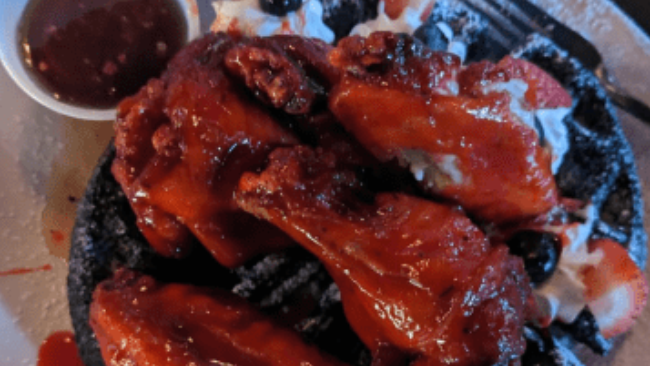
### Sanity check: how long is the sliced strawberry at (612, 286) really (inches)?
Around 1.2 in, longest side.

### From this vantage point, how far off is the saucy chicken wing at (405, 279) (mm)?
206 mm or so.

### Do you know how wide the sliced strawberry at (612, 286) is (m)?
About 0.019 m across.

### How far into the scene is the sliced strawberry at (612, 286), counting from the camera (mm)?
The depth is 256 mm.

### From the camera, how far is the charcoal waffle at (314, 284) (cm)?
Around 25.1 cm.

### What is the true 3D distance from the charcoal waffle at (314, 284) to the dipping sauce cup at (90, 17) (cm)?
Around 12.6 cm.

